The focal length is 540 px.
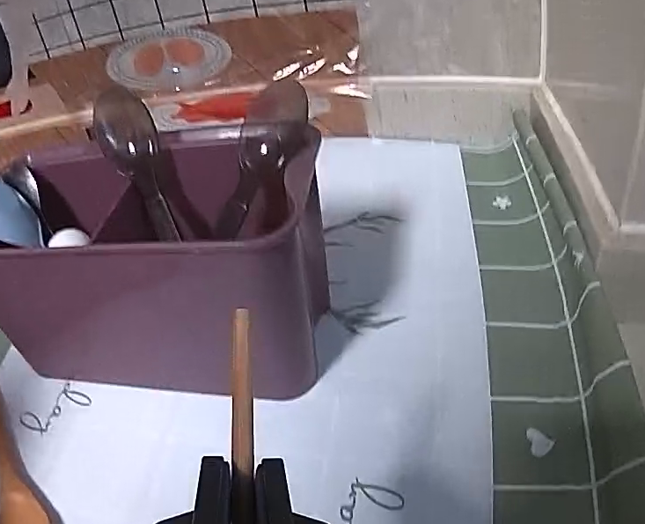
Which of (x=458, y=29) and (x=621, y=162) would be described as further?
(x=458, y=29)

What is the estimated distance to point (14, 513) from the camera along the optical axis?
21.7cm

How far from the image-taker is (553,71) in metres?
0.38

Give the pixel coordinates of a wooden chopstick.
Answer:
(241, 372)

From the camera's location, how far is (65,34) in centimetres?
42.6

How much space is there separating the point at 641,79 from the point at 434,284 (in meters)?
0.17

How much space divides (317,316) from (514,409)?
11.7 centimetres

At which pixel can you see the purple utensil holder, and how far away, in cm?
(155, 317), 23.4 cm

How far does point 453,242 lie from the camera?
349 mm

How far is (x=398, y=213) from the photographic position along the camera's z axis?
37.8 centimetres

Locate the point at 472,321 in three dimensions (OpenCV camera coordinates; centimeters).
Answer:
(8.5, 3.1, 29.4)

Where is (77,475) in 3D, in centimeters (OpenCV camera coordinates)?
(-12.4, 10.7, 24.0)

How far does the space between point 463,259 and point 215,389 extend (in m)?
0.17

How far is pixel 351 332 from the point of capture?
0.30m

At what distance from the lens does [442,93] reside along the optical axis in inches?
16.64

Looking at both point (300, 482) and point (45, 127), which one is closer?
point (300, 482)

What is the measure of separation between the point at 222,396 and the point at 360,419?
7.4 cm

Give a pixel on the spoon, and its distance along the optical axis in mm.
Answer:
(19, 493), 227 mm

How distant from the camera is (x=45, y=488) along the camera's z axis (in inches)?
9.22

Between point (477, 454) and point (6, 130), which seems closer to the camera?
point (477, 454)
